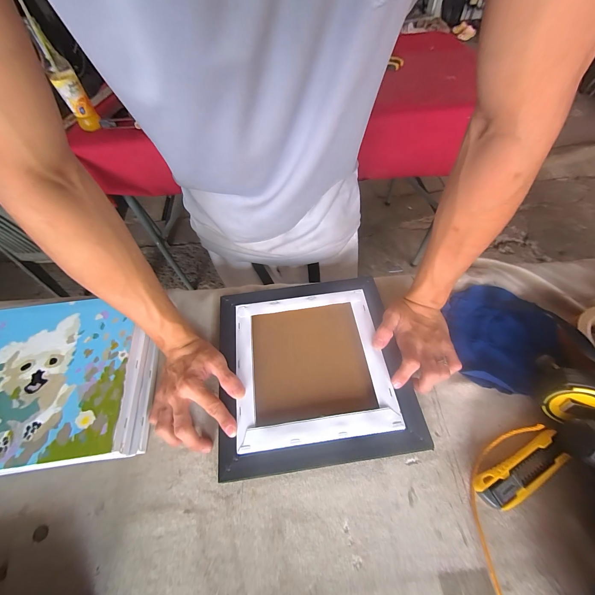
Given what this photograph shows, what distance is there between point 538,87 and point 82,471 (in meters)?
0.57

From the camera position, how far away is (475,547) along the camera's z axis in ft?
0.89

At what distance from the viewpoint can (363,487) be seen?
305 millimetres

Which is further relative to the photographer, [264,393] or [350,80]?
[264,393]

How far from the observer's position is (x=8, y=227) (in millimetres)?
858

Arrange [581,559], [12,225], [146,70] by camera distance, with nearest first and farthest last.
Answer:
[146,70] → [581,559] → [12,225]

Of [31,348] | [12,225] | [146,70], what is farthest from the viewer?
[12,225]

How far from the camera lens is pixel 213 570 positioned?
276 millimetres

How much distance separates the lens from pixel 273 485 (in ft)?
1.02

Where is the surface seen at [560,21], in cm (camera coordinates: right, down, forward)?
(14.7, -15.4, 15.0)

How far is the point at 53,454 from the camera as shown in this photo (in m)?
0.28

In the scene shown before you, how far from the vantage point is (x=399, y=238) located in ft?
4.84

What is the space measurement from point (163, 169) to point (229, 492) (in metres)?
0.80

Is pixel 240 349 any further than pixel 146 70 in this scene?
Yes

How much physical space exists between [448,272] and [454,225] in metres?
0.07

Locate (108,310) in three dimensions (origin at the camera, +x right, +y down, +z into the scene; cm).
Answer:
(-25.8, 1.7, 36.8)

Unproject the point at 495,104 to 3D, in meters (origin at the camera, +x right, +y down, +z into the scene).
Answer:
(0.142, -0.139, 0.193)

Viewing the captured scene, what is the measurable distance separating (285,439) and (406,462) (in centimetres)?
14.5

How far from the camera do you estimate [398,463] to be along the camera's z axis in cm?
31.6

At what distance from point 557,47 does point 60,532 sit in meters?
0.60

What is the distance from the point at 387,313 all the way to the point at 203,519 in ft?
1.08

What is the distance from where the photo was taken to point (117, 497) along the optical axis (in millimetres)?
314
